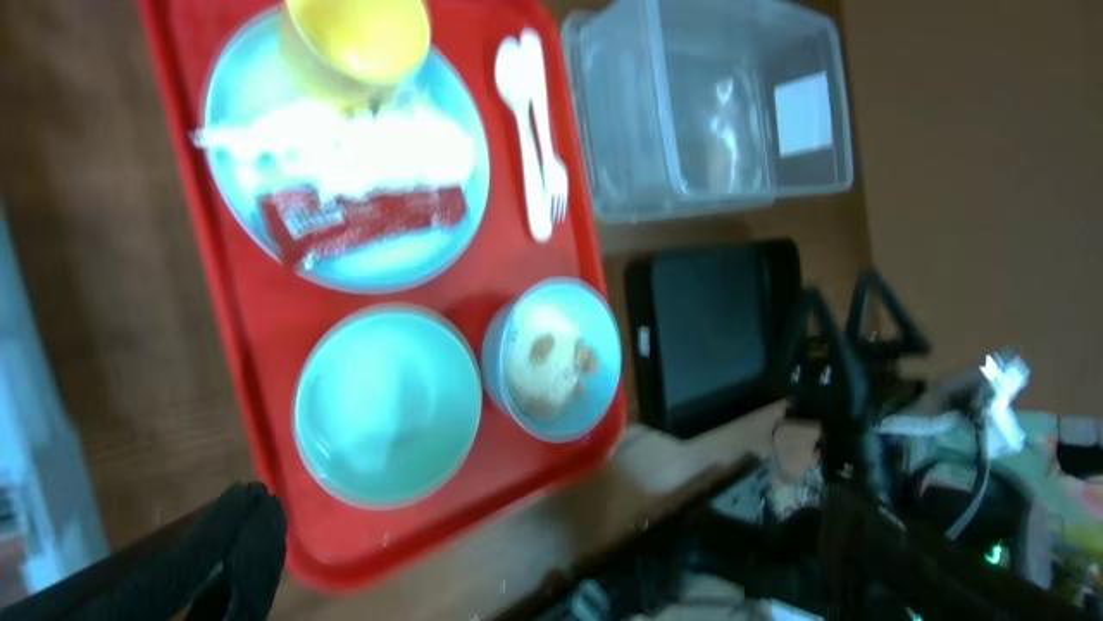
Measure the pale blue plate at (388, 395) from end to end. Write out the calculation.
Real size ~ 12.9 cm
Edge pixels: (387, 306), (387, 508)
Size in the image = 508 - 306 = 202 px
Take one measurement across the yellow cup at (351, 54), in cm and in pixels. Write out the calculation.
Real size ~ 8.4 cm
Edge pixels: (283, 54), (426, 54)
Size in the image = 426 - 283 = 143 px
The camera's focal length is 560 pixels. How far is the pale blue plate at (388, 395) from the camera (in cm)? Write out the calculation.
Distance = focal length * real size / size in the image = 560 * 12.9 / 202 = 35.8 cm
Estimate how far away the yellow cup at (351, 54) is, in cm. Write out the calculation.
Distance = focal length * real size / size in the image = 560 * 8.4 / 143 = 32.9 cm
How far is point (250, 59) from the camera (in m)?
0.335
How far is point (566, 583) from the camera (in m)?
0.481
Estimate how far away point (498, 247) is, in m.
0.450
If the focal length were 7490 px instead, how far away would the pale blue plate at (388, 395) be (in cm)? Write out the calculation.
Distance = focal length * real size / size in the image = 7490 * 12.9 / 202 = 478.3 cm
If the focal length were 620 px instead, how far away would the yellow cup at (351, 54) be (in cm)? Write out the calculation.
Distance = focal length * real size / size in the image = 620 * 8.4 / 143 = 36.4 cm
